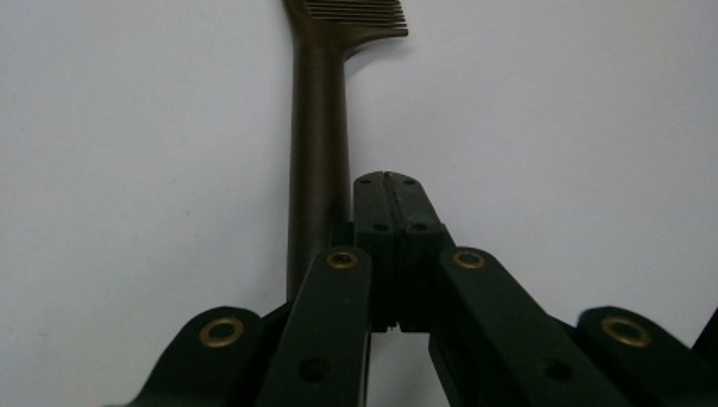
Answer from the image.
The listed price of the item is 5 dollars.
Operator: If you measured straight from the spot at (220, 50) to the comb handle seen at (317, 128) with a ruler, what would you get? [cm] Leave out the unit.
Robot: 7.1
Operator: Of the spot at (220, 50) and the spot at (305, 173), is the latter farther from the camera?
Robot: No
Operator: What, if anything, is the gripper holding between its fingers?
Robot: The gripper's fingers are closed together and hold nothing between them.
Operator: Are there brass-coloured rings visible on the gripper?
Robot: Yes, there are.
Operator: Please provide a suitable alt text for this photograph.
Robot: A black robotic gripper is positioned beside a dark brown comb with a long handle on a plain pale surface.
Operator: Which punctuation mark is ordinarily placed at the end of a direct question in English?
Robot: The question mark
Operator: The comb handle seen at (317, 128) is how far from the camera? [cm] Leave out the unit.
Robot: 10.6
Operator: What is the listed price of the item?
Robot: 5 dollars
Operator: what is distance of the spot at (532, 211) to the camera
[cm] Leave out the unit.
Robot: 12.8
